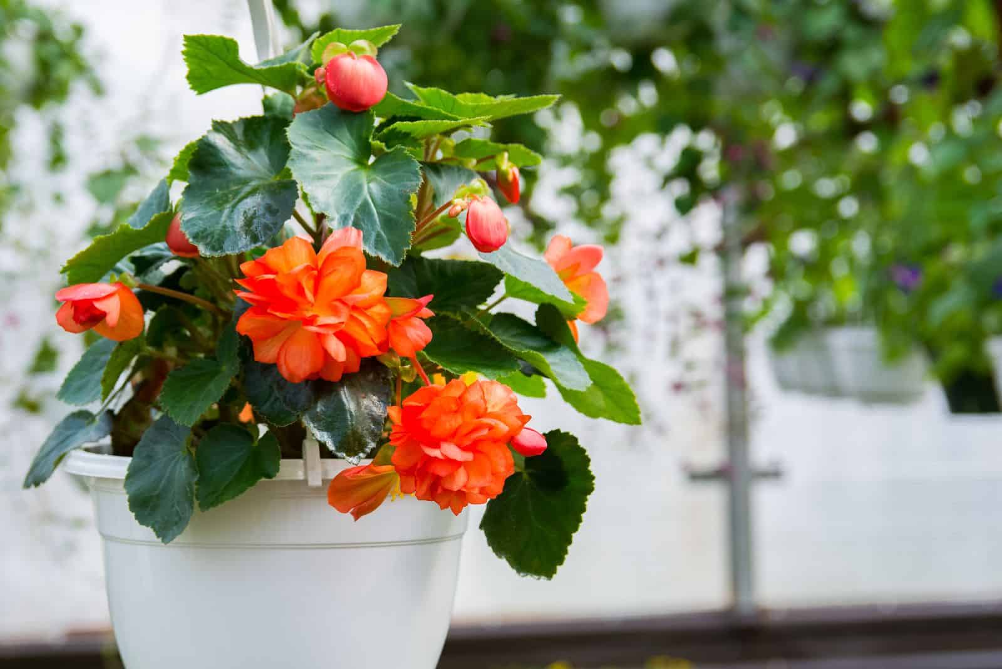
- Let me know the depth of the metal pole at 736,411. I need it in m.
- Estimated at 2.41 m.
- Looking at this photo, what's the depth of the white hanging basket at 851,368, in m?
- It's 2.11 m away.
- How far away does the point at 141,32 sit from the point where this was shot, in m?
- It's 2.15 m away.
- How far is the point at 176,110 from me, looking through this camera, in m?
- About 2.08 m.
- please estimate depth for the pot rim
I need it in m.
- Looks like 0.86 m.
